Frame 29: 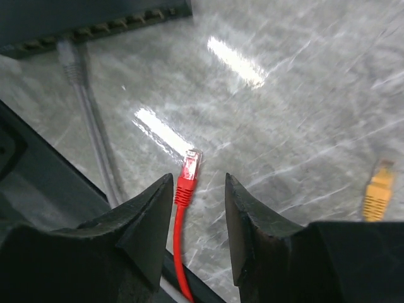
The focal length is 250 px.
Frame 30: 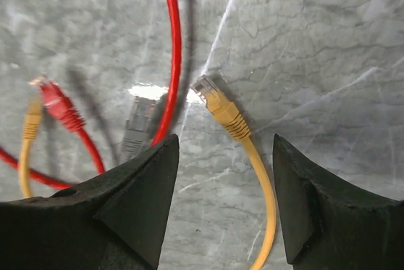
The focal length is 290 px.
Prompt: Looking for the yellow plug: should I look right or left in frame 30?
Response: left

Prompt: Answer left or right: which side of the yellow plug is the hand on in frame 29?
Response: left

